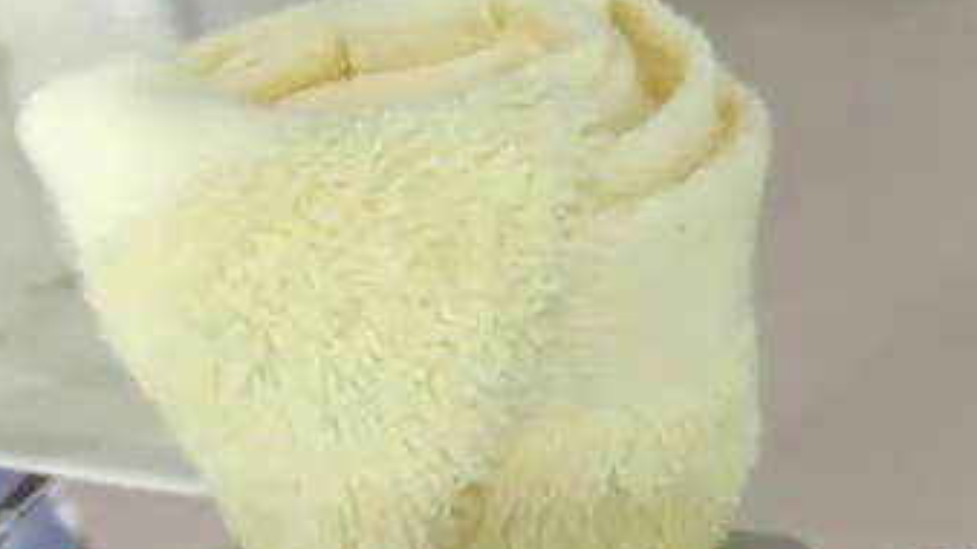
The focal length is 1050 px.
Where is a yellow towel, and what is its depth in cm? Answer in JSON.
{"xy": [414, 232], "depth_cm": 9.9}
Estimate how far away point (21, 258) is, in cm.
47.6
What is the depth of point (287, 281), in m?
0.101
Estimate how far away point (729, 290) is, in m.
0.112
